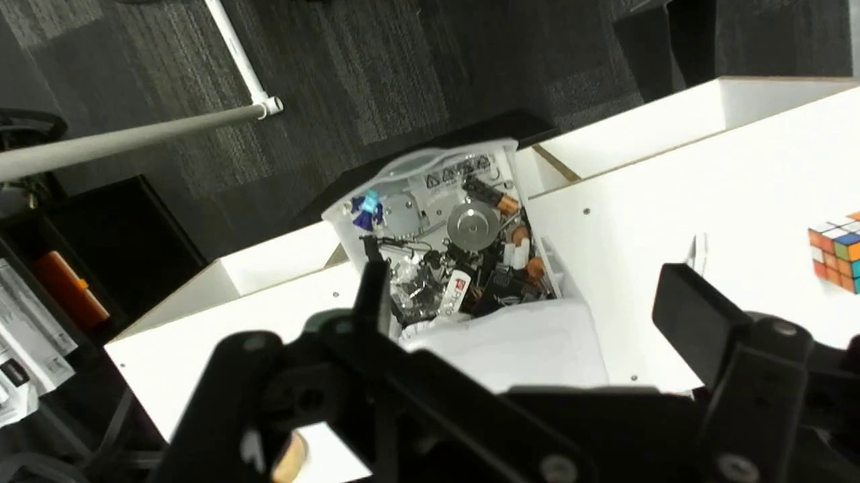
<question>Suppose you stand behind the camera facing the same way. Which shoulder, right or left, is the cube seen at [834, 235] closer to?
(a) left
(b) right</question>
<answer>(b) right</answer>
<question>If one person said the cube seen at [834, 235] is left of the grey disc seen at [473, 220] and another said the grey disc seen at [473, 220] is left of the cube seen at [834, 235], which claim would be wrong, the first claim or the second claim?
(a) the second claim
(b) the first claim</question>
<answer>(b) the first claim</answer>
